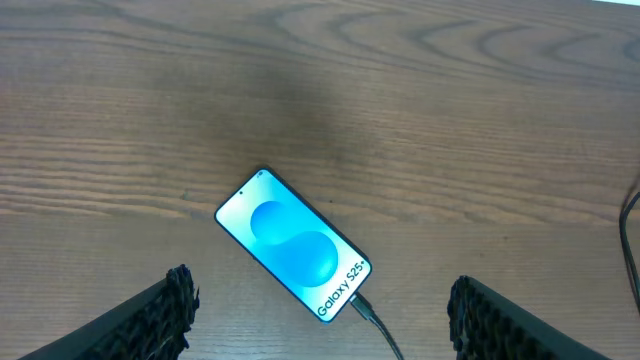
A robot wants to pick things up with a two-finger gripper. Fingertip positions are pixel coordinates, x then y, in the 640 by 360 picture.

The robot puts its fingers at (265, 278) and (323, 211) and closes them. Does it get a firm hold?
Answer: Yes

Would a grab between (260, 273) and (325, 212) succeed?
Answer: Yes

